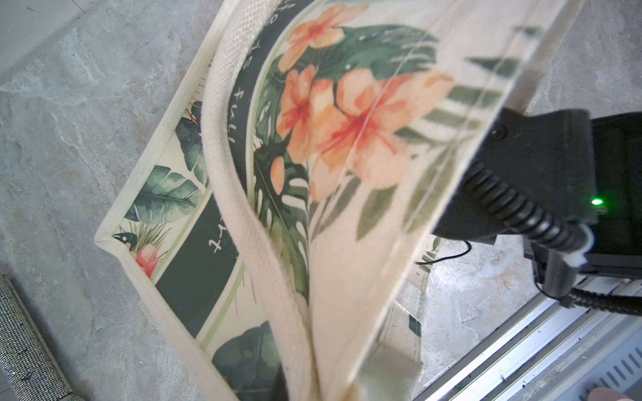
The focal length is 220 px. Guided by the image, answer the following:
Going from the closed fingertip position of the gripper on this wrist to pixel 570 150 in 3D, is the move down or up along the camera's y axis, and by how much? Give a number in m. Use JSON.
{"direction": "up", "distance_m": 0.070}

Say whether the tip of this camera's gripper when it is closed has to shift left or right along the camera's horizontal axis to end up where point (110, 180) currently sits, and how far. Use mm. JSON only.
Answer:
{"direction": "left", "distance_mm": 287}

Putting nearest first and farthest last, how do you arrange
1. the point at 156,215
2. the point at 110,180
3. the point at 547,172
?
the point at 547,172, the point at 156,215, the point at 110,180

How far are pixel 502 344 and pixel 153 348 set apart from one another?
45.2cm

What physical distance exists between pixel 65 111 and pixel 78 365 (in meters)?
0.333

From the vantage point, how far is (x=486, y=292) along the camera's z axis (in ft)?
0.960

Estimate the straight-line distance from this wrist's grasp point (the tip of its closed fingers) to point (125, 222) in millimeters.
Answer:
312

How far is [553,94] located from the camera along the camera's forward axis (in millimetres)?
311

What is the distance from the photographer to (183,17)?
33.5 cm

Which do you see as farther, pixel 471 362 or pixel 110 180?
pixel 110 180

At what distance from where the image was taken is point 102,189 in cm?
31.6

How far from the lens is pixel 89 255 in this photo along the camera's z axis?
30.9cm

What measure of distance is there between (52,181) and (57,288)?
141mm

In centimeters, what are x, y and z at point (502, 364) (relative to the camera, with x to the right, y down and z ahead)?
(24.0, 18.6, 28.5)

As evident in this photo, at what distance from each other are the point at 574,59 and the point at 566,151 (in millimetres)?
400

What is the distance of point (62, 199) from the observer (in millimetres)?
317

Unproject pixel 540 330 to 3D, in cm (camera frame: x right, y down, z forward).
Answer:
(28.9, 14.6, 28.6)

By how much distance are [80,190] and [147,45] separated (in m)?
0.219

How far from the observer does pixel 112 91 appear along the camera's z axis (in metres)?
0.328

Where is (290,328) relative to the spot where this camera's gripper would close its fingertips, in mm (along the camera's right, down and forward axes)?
(-10, -2, 1)

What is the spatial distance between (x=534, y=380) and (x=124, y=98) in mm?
660

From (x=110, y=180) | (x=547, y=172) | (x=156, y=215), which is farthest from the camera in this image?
(x=110, y=180)

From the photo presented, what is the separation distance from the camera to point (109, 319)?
301mm

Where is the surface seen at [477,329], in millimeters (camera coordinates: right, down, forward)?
(212, 147, 289)

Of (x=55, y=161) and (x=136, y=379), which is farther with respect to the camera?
(x=55, y=161)

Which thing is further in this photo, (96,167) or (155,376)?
(96,167)

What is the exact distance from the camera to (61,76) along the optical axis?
33.3cm
